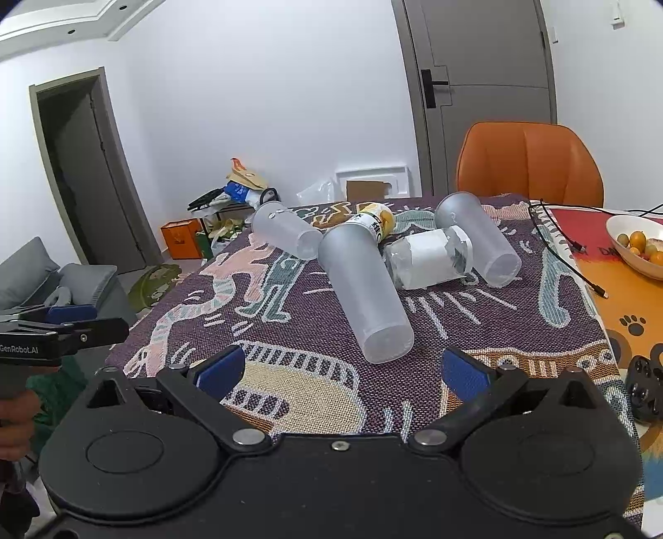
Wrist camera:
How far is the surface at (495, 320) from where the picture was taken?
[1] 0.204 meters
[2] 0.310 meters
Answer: 2
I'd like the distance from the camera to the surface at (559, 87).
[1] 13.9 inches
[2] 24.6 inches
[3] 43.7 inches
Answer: 3
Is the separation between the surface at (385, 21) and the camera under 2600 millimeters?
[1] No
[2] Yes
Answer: 2
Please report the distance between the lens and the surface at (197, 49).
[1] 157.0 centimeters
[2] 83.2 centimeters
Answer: 1
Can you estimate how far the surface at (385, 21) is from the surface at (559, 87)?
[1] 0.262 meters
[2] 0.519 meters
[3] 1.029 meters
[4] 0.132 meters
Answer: 3
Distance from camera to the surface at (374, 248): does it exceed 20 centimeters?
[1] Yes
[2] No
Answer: 1
